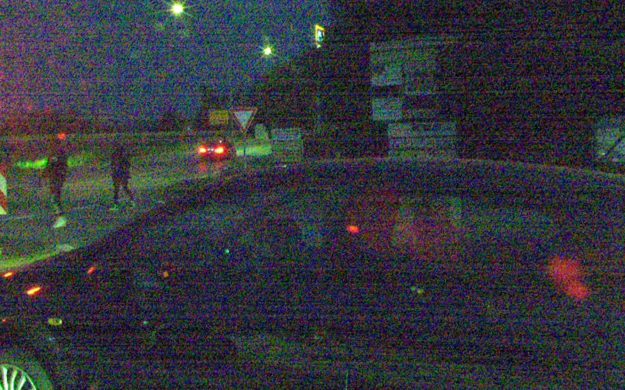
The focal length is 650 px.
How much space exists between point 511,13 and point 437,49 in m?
4.69

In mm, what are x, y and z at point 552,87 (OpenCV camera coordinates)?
(6457, -2906, 19300)

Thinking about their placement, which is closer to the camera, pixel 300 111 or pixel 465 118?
pixel 465 118

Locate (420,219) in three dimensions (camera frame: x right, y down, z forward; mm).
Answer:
(378, 83, 2478)

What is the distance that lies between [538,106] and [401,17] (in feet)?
19.3

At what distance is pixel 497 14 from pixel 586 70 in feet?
10.7

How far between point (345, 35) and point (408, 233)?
2500 centimetres

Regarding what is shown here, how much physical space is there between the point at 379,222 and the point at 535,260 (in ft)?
4.00

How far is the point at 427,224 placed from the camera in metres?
2.31

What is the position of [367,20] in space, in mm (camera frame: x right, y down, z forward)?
(2350, -7464, 29178)

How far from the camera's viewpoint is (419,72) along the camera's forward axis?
84.4 ft

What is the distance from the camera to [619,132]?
21.1 meters

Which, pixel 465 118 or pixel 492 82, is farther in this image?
pixel 465 118

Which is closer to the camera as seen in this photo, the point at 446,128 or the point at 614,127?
the point at 614,127

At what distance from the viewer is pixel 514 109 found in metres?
26.0

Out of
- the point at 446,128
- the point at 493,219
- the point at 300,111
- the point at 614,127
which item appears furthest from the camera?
the point at 300,111

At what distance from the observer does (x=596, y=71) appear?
20669 millimetres

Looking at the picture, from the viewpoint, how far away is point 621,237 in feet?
7.26

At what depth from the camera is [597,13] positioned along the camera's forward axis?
70.5ft

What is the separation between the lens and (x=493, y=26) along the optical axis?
24.0m

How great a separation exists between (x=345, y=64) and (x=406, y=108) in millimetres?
3059

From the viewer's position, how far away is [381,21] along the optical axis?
29.5 meters

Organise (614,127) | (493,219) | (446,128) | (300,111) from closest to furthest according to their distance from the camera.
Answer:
(493,219) < (614,127) < (446,128) < (300,111)
